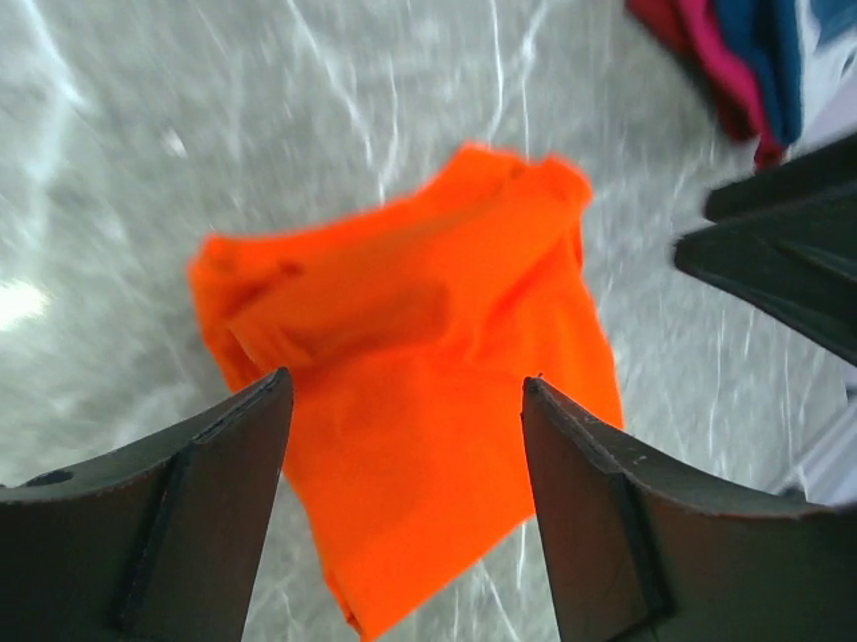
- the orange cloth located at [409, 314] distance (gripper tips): 3 inches
